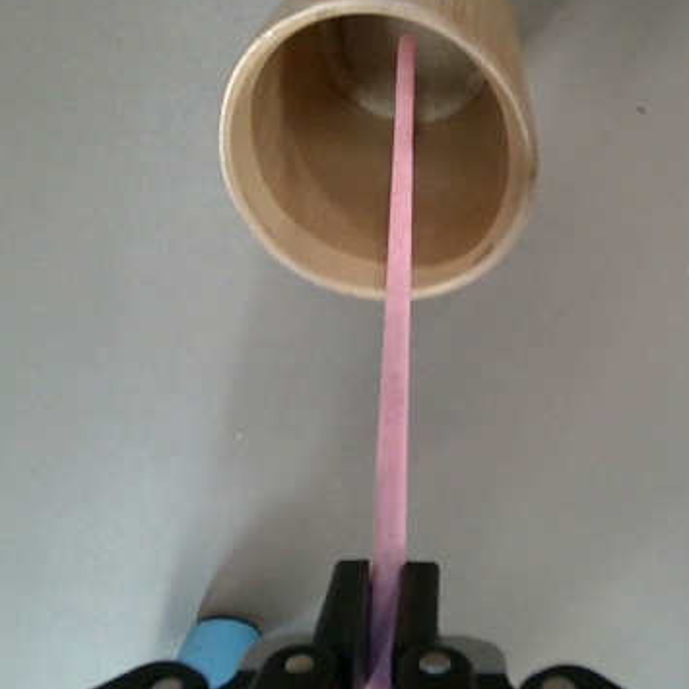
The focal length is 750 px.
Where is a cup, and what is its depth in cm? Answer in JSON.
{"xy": [311, 88], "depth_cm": 26.5}
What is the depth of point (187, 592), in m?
0.541
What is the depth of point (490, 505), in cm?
47.2
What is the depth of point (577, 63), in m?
0.302
